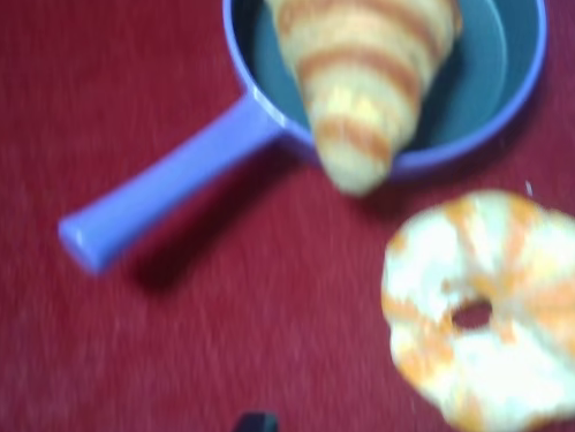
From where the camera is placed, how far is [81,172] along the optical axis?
0.317 metres

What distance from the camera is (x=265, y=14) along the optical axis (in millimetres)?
337

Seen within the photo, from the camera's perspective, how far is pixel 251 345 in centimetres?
30.6

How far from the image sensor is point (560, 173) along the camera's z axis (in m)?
0.333

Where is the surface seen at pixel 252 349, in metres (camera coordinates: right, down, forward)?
(-0.015, 0.059, 0.305)

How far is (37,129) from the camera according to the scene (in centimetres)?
32.0

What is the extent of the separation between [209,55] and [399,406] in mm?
183

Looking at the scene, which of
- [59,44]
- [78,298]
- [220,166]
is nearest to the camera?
[220,166]

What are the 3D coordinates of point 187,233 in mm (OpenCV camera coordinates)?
(-44, 8, 314)

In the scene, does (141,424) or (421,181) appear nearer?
(141,424)

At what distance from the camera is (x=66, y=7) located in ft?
1.097

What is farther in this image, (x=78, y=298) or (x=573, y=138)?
(x=573, y=138)

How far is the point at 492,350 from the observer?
289 millimetres

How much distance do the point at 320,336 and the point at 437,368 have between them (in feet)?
0.170

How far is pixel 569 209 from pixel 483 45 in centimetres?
8.9

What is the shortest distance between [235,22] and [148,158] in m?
0.072

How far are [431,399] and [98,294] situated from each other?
0.491 feet

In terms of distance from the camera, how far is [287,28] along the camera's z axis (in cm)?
28.8

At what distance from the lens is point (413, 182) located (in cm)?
32.7

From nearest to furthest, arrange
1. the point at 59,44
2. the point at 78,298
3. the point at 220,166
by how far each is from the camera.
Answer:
the point at 220,166 < the point at 78,298 < the point at 59,44

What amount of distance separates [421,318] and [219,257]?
0.303ft

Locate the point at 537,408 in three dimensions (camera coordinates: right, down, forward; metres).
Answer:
(0.101, 0.077, 0.278)
